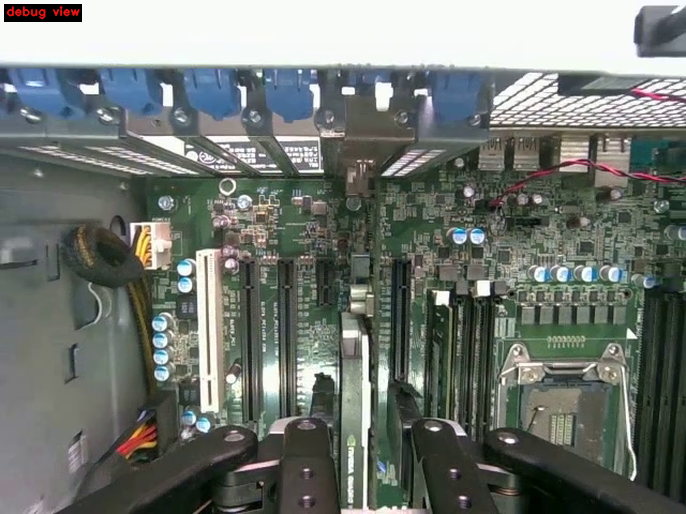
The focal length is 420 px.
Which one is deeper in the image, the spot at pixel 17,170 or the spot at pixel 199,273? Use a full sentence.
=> Checking the spot at pixel 199,273 against the spot at pixel 17,170, the farther from the camera turns out to be the spot at pixel 199,273.
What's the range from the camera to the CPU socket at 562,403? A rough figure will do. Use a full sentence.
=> From the viewpoint of this photo, the CPU socket at 562,403 is 239 mm away.
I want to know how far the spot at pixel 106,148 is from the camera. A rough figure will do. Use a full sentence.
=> The spot at pixel 106,148 has a depth from the camera of 134 mm.
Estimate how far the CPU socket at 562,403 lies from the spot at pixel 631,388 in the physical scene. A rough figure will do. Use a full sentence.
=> The 3D distance between the spot at pixel 631,388 and the CPU socket at 562,403 comes to 42 mm.
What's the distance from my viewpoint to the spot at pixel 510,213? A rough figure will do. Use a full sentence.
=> From the viewpoint of this photo, the spot at pixel 510,213 is 229 mm away.
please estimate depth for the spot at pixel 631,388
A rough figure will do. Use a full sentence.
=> The spot at pixel 631,388 sits 240 mm from the camera.
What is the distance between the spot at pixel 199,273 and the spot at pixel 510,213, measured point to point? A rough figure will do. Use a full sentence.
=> distance from the spot at pixel 199,273 to the spot at pixel 510,213 is roughly 168 mm
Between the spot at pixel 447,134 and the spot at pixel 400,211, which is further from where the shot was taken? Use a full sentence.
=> Comparing the spot at pixel 447,134 and the spot at pixel 400,211, the more distant object is the spot at pixel 400,211.
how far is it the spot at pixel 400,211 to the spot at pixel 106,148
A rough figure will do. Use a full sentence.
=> The spot at pixel 400,211 and the spot at pixel 106,148 are 143 mm apart.
